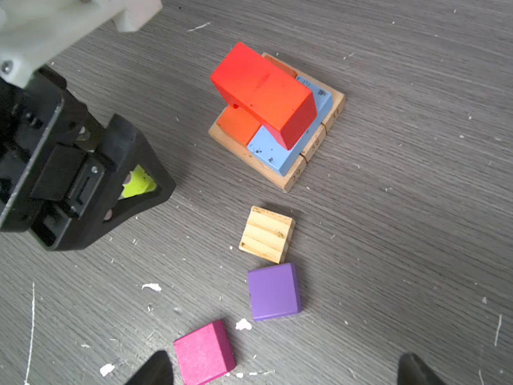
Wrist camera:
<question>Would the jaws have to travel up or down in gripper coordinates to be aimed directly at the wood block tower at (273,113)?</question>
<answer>up</answer>
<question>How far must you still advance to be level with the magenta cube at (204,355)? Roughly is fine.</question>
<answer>7 centimeters</answer>
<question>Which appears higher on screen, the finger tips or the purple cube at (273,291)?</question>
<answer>the purple cube at (273,291)</answer>
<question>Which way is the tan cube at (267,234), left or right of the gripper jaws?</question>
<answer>left</answer>
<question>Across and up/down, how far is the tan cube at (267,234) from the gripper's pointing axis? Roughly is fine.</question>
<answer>1 centimeter to the left, 3 centimeters down</answer>
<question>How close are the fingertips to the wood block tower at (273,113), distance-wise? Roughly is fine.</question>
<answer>12 centimeters</answer>
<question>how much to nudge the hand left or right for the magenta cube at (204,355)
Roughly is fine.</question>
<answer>5 centimeters to the left</answer>
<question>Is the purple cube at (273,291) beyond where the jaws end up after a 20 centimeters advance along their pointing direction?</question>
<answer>no</answer>
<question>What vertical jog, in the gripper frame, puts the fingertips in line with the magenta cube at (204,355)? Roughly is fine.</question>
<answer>9 centimeters down</answer>
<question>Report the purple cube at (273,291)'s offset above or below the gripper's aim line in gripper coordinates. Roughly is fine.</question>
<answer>5 centimeters down</answer>
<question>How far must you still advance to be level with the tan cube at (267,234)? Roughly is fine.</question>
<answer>11 centimeters</answer>
